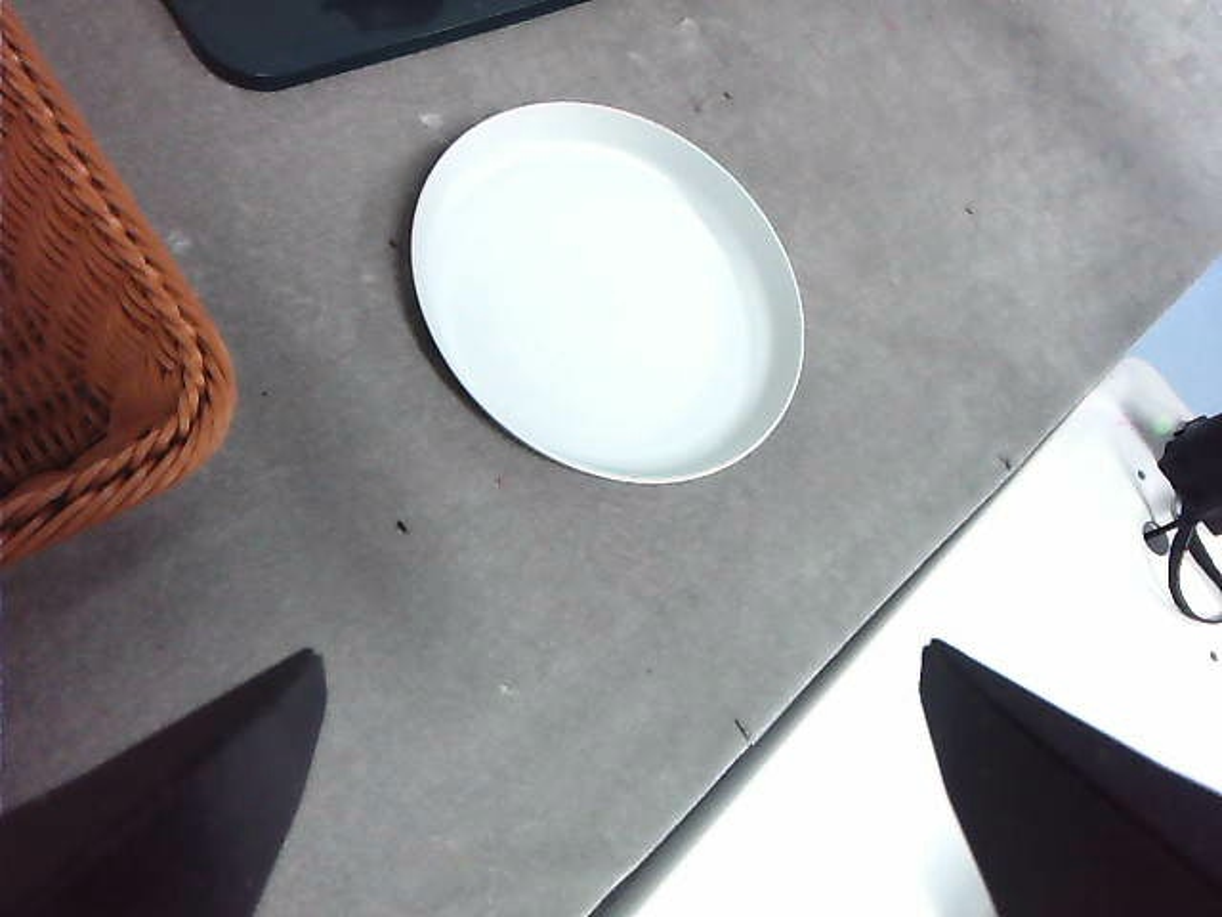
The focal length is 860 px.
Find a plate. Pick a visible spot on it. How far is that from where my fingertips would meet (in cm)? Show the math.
Where the fingertips would meet: pixel (632, 668), depth ≈ 12.3 cm
Plate: pixel (608, 295), depth ≈ 39.9 cm
Forward = object depth − fingertip depth = 39.9 − 12.3 = 27.6 cm
Right of the fingertips ≈ -0.9 cm
Down from the fingertips ≈ -10.5 cm
Distance = √(forward² + right² + down²) = √(27.6² + (-0.9)² + (-10.5)²) = 29.5 cm
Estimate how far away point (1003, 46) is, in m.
0.601
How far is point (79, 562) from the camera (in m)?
0.284
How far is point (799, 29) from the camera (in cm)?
52.0
